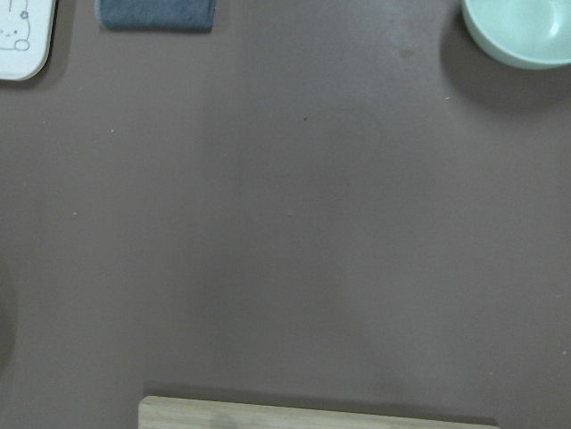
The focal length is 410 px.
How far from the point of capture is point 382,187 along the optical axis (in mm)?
387

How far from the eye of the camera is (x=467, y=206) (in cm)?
37.6

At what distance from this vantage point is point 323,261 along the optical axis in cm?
39.2

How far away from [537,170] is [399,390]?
234 mm

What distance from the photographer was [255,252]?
40.2cm

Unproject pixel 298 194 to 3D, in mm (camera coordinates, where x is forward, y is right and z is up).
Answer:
(398, 11, 18)

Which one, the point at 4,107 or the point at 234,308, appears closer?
the point at 234,308

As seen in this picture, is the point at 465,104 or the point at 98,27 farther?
the point at 98,27

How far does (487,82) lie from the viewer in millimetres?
378

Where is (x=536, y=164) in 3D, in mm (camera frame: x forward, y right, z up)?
(369, 224, 44)

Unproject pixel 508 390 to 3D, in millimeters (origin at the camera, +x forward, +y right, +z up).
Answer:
(364, 196, -157)

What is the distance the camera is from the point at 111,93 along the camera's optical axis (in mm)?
430

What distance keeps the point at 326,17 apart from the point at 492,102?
0.577 ft

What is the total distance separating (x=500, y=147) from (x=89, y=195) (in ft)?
1.33

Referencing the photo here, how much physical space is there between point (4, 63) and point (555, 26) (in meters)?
0.55

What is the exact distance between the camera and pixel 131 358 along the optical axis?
1.363 ft

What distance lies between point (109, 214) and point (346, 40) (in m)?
0.29

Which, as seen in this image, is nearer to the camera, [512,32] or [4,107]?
[512,32]

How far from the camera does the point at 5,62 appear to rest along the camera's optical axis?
0.45 m

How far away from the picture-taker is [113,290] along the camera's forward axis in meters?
0.42

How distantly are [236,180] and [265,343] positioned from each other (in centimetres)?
16.0
